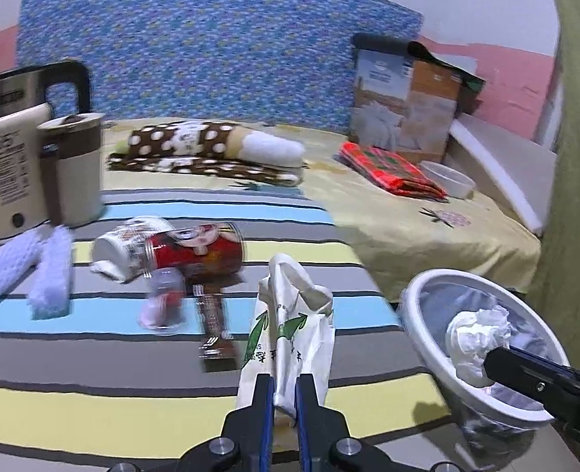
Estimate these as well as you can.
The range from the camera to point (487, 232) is 86 centimetres.
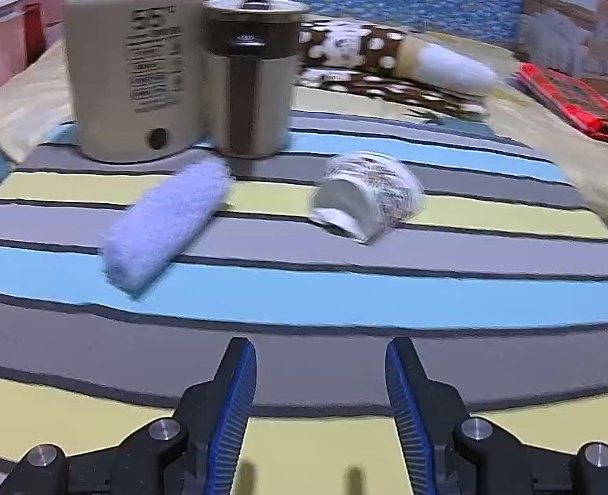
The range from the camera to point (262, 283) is 26 centimetres.
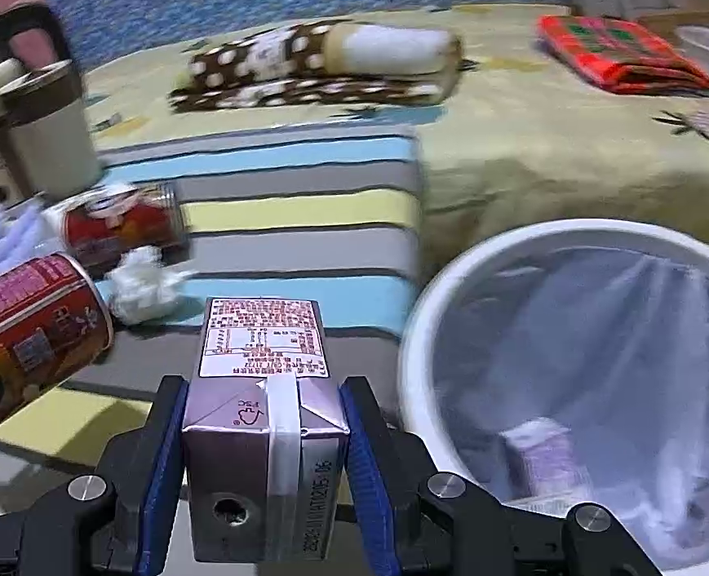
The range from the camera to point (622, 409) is 33 centimetres.
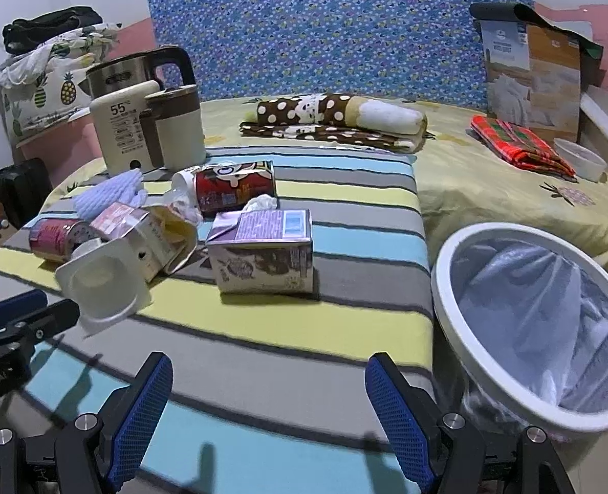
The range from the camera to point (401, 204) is 35 centimetres.
